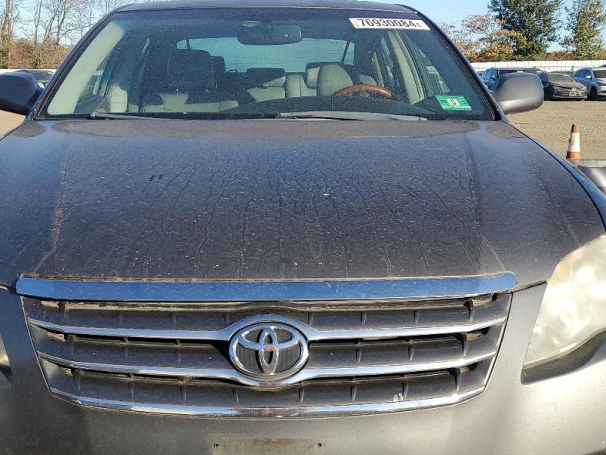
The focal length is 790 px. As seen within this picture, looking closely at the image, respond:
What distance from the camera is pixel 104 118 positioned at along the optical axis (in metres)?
2.93

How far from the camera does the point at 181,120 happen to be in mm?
2869

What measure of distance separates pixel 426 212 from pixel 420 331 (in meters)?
0.41

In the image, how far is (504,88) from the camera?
11.1 feet

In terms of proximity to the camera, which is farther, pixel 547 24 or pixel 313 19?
pixel 547 24

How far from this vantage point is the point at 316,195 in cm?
207

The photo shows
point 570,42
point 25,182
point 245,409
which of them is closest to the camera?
point 245,409

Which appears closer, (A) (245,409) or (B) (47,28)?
(A) (245,409)

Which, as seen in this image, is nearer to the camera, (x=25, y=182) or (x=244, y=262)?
(x=244, y=262)

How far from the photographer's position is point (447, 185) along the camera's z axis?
2.17 metres

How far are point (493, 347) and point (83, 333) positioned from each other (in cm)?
88

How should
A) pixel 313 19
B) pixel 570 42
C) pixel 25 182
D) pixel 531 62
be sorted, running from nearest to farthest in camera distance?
pixel 25 182 < pixel 313 19 < pixel 531 62 < pixel 570 42

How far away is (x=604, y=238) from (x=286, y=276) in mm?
832

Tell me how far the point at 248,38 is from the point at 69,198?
1.51 meters

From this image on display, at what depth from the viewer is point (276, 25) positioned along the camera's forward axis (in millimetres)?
3384

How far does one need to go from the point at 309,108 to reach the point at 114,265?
144cm

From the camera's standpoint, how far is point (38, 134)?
2.71 metres

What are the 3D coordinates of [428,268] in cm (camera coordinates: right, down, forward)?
(27, 9, 176)

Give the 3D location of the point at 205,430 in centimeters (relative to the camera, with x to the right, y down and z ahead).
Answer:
(-20, 42, 159)

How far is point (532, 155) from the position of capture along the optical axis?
2495 millimetres

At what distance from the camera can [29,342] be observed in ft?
5.51

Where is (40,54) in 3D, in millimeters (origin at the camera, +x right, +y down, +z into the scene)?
(-20878, -13750, 63230)

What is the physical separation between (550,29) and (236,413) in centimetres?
7449
